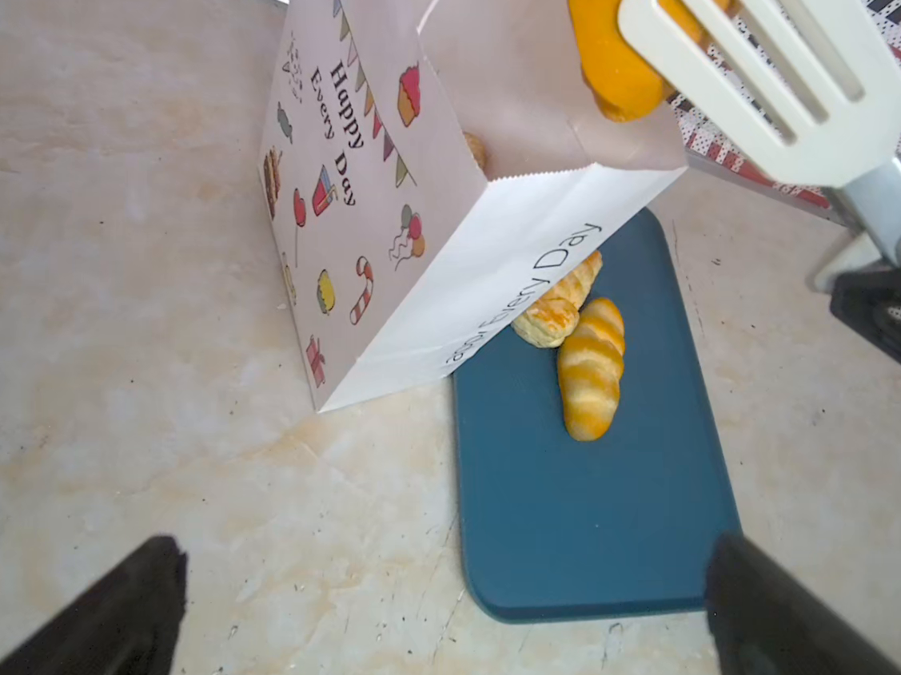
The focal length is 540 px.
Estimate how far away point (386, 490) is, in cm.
39.2
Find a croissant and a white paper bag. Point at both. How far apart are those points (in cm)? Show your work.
Croissant: at (590, 358), depth ≈ 46.3 cm
White paper bag: at (420, 252), depth ≈ 22.8 cm
Offset in the image plane ≈ 15.8 cm
Depth offset = 46.3 - 22.8 = 23.5 cm
Straight-line distance = √(offset in the image plane² + depth offset²) = √(15.8² + 23.5²) = 28.3 cm
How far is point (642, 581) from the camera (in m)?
0.43
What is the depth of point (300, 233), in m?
0.37
